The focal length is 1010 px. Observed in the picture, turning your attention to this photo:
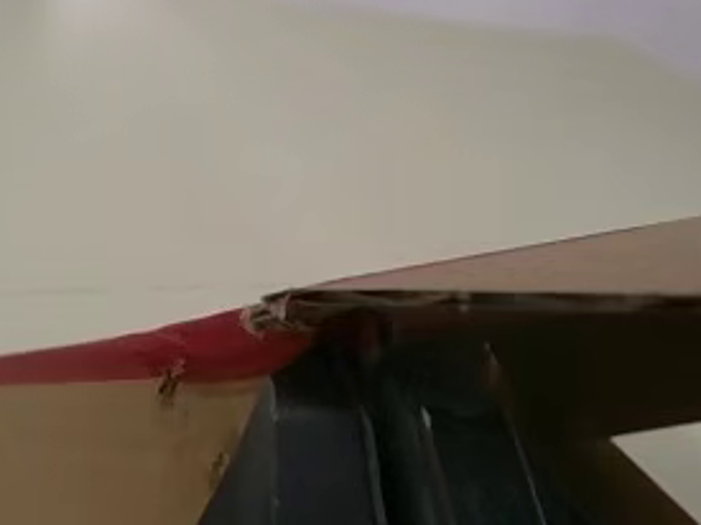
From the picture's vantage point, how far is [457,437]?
72 millimetres

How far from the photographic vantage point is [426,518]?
0.216 ft

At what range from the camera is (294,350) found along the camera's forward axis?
0.09m

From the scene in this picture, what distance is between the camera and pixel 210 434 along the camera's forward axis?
10.6cm

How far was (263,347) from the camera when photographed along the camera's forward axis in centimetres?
9.5

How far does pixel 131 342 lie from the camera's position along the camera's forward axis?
0.12 meters

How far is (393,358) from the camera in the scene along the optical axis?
0.269ft

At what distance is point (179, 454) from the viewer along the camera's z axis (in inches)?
4.40
